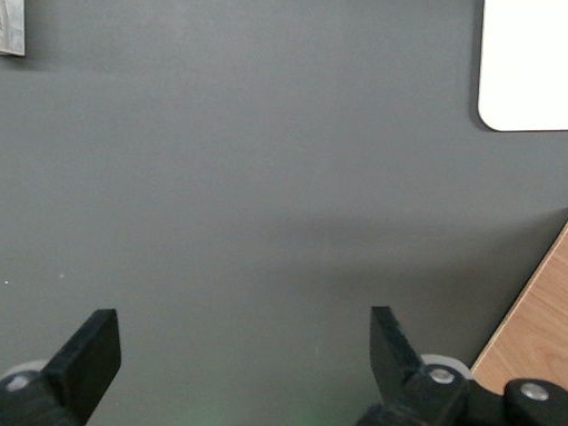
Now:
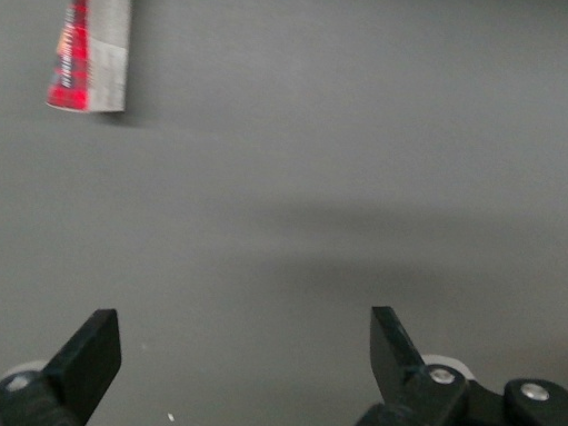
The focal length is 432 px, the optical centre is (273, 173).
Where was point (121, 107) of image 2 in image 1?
[21, 51]
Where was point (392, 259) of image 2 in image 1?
[278, 181]
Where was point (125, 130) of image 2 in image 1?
[27, 74]
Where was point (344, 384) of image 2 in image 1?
[244, 298]
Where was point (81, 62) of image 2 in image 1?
out of view
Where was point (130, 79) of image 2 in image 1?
[28, 26]
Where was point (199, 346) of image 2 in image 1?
[111, 272]
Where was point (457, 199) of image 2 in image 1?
[330, 123]
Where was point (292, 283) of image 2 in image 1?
[190, 207]
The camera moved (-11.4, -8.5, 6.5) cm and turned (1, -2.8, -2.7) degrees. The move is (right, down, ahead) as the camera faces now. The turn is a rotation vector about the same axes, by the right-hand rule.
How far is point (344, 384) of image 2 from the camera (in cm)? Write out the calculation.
Match in image 1: (244, 298)
Lens distortion: small
Without the rotation = (244, 298) rotated by (-1, 2.8, 2.7) degrees = (259, 305)
Disparity in x = 259 - 344 = -85 px
Pixels from centre = 259 - 273 = -14 px
Depth = (focal length × move right - pixels from centre × move ahead) / disparity = (432 × (-11.4) - (-14) × 6.5) / (-85) = (-4924.8 - (-91)) / (-85) = -4833.8 / (-85) = 56.9 cm
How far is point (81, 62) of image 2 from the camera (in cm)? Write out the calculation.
Match in image 1: out of view, so can't triangulate
Depth by eye ≈ 42.0 cm
